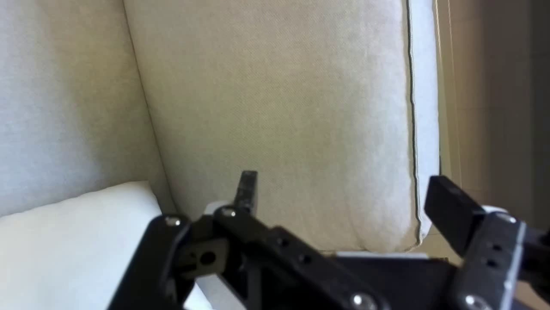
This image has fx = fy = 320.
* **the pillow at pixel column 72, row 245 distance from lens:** 366 mm.
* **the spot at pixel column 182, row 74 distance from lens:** 458 mm.
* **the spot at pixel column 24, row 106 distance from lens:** 459 mm.
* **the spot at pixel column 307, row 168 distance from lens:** 439 mm.
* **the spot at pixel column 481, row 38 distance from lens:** 677 mm.
